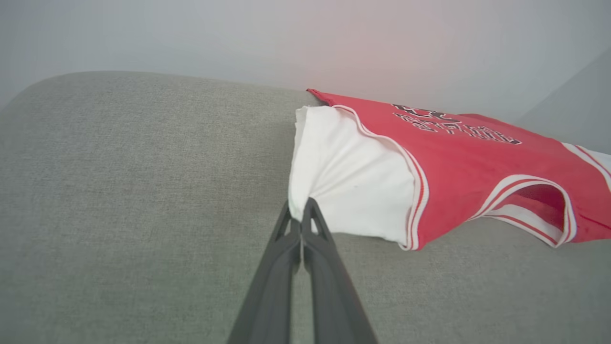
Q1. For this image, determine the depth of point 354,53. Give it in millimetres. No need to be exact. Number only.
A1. 423

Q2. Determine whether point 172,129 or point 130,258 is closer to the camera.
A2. point 130,258

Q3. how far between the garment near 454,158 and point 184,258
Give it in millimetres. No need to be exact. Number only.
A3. 253

